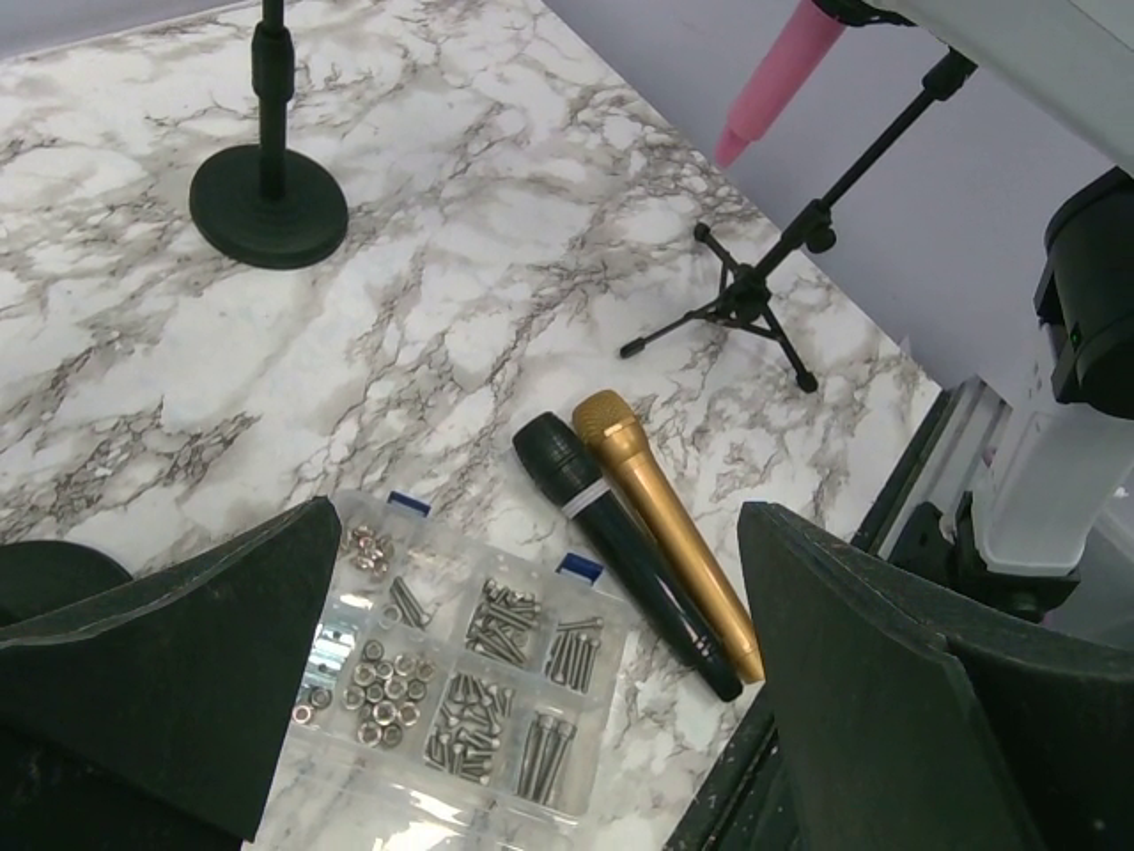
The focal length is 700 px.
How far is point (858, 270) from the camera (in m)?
0.767
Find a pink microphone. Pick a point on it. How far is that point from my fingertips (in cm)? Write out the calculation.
Where the fingertips would meet: pixel (541, 521), depth ≈ 14.9 cm
Pink microphone: pixel (808, 34), depth ≈ 42.8 cm
Forward = object depth - fingertip depth = 42.8 - 14.9 = 27.9 cm
Right of the fingertips ≈ 15.4 cm
Down from the fingertips ≈ -26.7 cm
Straight-line distance = √(forward² + right² + down²) = √(27.9² + 15.4² + (-26.7)²) = 41.6 cm
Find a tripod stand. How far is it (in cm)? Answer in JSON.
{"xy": [741, 300], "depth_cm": 59.5}
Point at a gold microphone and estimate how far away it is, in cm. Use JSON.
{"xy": [608, 426], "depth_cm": 49.8}
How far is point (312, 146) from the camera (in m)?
0.565
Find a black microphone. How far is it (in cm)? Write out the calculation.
Position in the image: (557, 461)
Opposite edges: (528, 422), (735, 697)
Apparent span = √((735 - 528)² + (697 - 422)²) = 344 px
True span ≈ 23.5 cm
Distance = focal length · true span / apparent span = 700 · 23.5 / 344 = 47.8 cm
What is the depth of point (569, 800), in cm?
41.4
